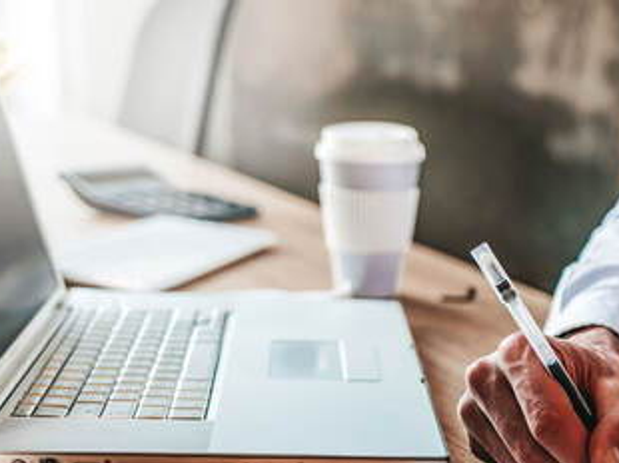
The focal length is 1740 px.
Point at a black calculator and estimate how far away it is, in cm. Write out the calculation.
Pixel: (150, 196)
Opposite edges: (64, 180), (256, 214)
Size in pixels = sqrt((256 - 64)^2 + (214 - 180)^2) = 195 px
Actual size: about 15.2 cm
Distance = focal length * actual size / size in pixels = 1740 * 15.2 / 195 = 135.6 cm
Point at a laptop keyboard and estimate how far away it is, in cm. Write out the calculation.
Pixel: (128, 366)
Opposite edges: (22, 388), (220, 348)
Size in pixels = sqrt((220 - 22)^2 + (388 - 348)^2) = 202 px
Actual size: about 10.5 cm
Distance = focal length * actual size / size in pixels = 1740 * 10.5 / 202 = 90.4 cm
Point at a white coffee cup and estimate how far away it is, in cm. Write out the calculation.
Pixel: (368, 202)
Opposite edges: (366, 296), (370, 122)
Size in pixels = sqrt((370 - 366)^2 + (296 - 122)^2) = 174 px
Actual size: about 11.0 cm
Distance = focal length * actual size / size in pixels = 1740 * 11.0 / 174 = 110.0 cm
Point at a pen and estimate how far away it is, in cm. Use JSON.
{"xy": [536, 338], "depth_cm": 85.4}
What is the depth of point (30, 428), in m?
0.828
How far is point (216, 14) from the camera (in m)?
1.723
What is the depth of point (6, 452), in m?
0.804
